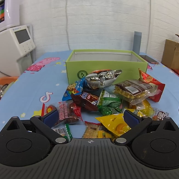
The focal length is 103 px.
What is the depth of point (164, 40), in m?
0.734
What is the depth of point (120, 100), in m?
0.259
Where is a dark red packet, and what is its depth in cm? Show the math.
Location: (85, 99)
Edge pixels: (70, 95), (96, 104)
Size in the image = √((96 - 70)² + (104 - 95)²) = 28 px
Actual size ≈ 6.6 cm
Depth = focal length · actual size / size in the image = 103 · 6.6 / 28 = 24.3 cm
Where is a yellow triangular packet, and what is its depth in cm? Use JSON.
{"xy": [111, 122], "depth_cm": 17.1}
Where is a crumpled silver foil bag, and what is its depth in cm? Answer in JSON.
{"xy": [102, 79], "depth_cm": 25.0}
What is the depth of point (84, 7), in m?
0.590
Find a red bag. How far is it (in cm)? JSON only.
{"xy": [158, 87], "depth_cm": 24.0}
